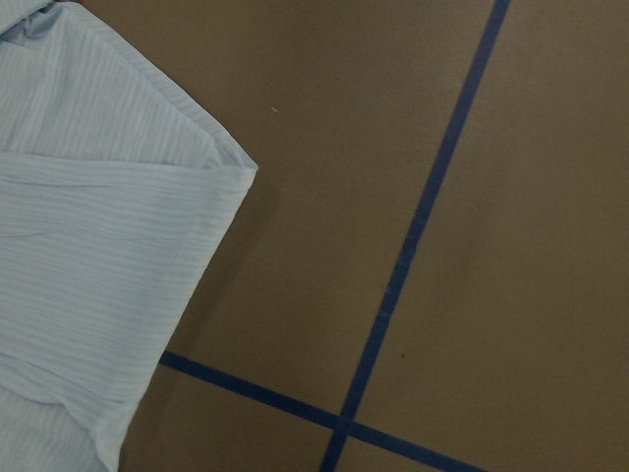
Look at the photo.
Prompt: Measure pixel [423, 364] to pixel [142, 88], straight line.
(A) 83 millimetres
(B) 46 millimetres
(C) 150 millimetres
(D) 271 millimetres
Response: D

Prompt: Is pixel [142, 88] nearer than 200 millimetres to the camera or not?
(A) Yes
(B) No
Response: B

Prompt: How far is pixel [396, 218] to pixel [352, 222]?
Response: 30 millimetres.

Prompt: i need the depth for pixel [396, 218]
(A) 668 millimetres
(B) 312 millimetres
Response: B

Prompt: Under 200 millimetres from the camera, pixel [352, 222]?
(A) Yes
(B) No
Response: B

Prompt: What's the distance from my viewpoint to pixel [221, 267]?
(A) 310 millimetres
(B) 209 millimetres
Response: A

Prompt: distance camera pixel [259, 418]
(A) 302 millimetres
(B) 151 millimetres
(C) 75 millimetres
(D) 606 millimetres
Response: A

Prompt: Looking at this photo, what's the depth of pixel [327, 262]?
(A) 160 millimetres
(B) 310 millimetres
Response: B

